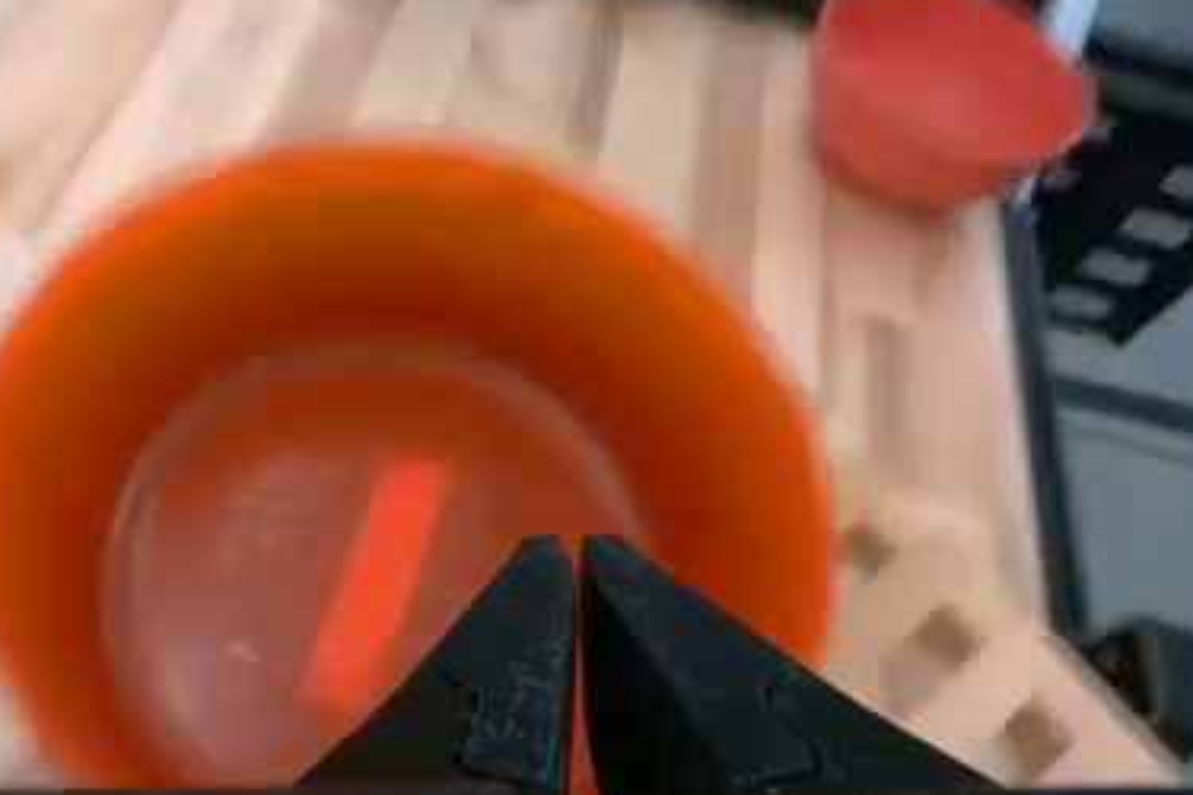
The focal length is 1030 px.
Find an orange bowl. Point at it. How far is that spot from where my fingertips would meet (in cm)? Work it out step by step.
Where the fingertips would meet: pixel (576, 583), depth ≈ 11.0 cm
Orange bowl: pixel (949, 90), depth ≈ 61.7 cm
Ahead = object depth - fingertip depth = 61.7 - 11.0 = 50.7 cm
Right of the fingertips ≈ 27.2 cm
Down from the fingertips ≈ -20.8 cm
Distance = √(ahead² + right² + down²) = √(50.7² + 27.2² + (-20.8)²) = 61.2 cm
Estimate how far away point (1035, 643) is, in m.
0.251
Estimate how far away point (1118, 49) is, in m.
0.657
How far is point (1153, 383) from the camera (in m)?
2.029
